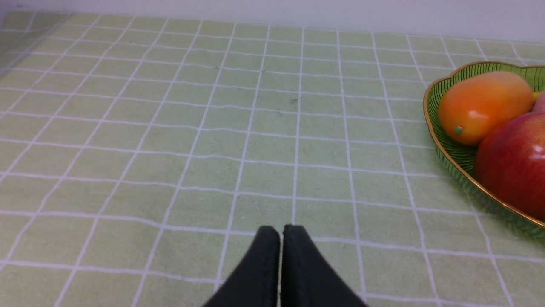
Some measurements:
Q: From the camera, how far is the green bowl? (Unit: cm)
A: 36.2 centimeters from the camera.
